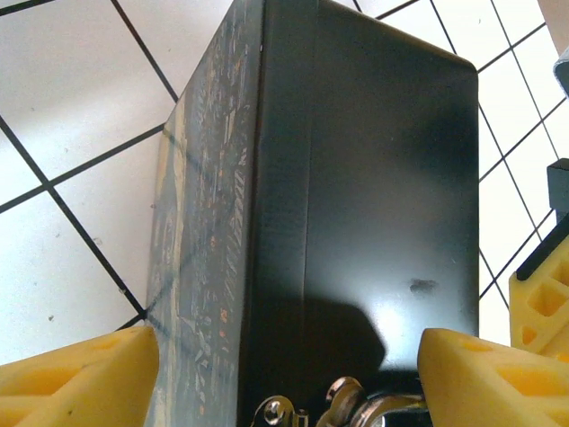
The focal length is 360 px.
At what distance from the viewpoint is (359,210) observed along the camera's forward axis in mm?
97

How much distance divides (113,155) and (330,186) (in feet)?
0.621

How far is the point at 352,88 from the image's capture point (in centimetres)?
9.9

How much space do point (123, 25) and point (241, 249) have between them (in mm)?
228

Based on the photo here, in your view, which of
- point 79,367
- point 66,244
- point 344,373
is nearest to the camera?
point 79,367

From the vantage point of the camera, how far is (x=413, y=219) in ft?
0.346

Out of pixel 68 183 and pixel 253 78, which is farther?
pixel 68 183

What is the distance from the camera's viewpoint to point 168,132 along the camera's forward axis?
219mm

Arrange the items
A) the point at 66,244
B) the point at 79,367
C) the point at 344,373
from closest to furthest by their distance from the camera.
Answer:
the point at 79,367
the point at 344,373
the point at 66,244

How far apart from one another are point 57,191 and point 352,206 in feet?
0.657

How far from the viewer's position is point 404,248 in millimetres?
103

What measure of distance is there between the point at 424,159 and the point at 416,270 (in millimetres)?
34

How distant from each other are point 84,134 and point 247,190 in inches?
7.37

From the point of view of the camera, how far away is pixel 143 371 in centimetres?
8.6

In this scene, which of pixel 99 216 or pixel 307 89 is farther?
pixel 99 216

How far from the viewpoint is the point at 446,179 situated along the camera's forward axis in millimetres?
113

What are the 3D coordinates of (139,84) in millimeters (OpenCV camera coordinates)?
(-99, -88, 243)

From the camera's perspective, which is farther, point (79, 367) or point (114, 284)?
point (114, 284)

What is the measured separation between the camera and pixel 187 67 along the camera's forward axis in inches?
10.15

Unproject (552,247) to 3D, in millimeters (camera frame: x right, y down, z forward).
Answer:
(103, 13, 135)

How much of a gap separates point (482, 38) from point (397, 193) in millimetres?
412

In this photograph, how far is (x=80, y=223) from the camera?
222mm

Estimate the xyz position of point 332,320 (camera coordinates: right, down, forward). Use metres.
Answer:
(0.012, 0.027, 0.090)
